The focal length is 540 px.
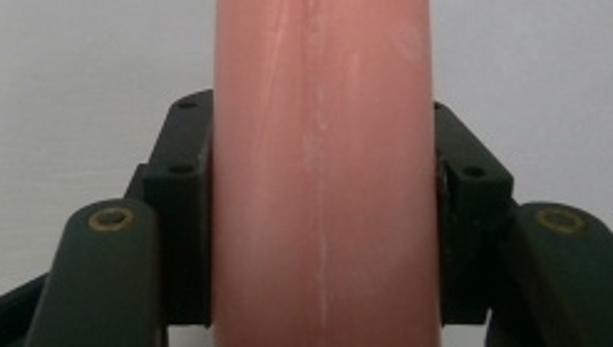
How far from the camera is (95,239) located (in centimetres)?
7.0

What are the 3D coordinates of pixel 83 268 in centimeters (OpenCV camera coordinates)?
(-2.7, 1.2, 6.5)

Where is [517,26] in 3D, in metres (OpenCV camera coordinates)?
(0.064, -0.045, 0.167)

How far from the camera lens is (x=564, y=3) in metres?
0.170

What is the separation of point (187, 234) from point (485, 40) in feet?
0.402

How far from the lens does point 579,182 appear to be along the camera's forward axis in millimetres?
163

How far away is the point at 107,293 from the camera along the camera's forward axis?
0.201 ft

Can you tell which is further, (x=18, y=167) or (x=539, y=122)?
(x=539, y=122)

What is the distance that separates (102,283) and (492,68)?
137mm

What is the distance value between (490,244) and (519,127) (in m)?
0.092

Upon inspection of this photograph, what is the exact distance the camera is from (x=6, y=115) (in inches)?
5.63

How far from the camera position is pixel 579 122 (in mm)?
166

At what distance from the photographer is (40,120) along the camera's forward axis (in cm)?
14.4

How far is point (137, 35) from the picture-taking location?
0.495 feet

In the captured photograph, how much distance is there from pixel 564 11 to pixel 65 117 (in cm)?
15.3

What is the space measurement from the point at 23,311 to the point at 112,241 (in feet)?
0.049

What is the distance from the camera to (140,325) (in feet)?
0.186

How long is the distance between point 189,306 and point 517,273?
4.6 centimetres

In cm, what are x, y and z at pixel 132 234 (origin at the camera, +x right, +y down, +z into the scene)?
(-2.3, 0.8, 7.2)
